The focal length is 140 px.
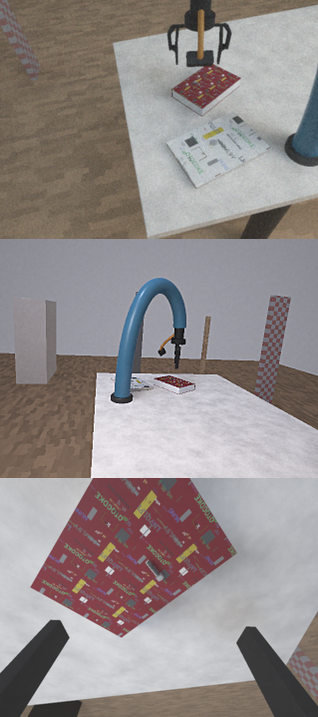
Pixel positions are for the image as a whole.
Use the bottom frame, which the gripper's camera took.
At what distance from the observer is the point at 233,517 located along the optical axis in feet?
0.461

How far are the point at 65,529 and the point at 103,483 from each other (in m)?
0.049

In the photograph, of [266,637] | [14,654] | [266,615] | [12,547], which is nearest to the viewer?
[12,547]

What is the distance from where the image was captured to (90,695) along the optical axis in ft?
1.352

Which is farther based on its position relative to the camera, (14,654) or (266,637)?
(14,654)

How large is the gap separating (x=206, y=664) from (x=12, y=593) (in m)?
0.365

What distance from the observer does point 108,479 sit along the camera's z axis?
3.84 inches

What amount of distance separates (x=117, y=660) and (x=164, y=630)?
5.35 inches

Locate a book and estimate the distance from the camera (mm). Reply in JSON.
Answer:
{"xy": [121, 545], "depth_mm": 125}

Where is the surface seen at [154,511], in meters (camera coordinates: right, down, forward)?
(-0.003, -0.068, 0.109)

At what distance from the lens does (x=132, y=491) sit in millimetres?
102

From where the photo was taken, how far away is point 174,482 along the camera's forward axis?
9.9cm

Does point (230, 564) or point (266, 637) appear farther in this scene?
point (266, 637)

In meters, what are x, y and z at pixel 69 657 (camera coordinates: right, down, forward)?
(-0.186, 0.124, 0.289)

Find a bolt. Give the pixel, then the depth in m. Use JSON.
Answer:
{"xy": [157, 574], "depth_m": 0.136}

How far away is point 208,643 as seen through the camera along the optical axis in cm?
26.6

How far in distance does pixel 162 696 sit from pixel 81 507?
2830 millimetres

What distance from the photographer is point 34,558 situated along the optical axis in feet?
0.536

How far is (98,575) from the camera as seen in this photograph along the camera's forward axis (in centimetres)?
14.2
